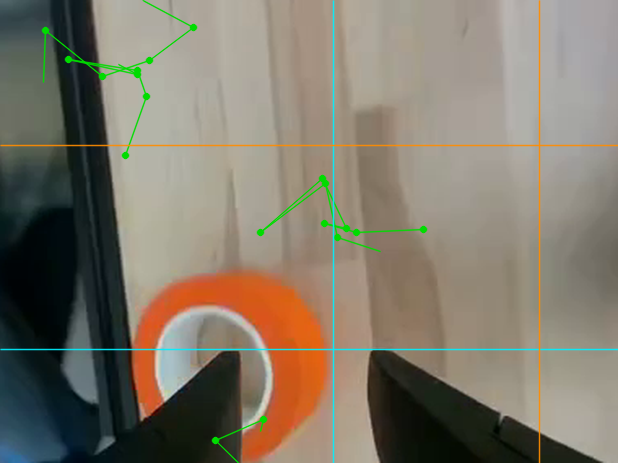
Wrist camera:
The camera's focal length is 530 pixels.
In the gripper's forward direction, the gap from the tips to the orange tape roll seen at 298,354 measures 4.7 cm.
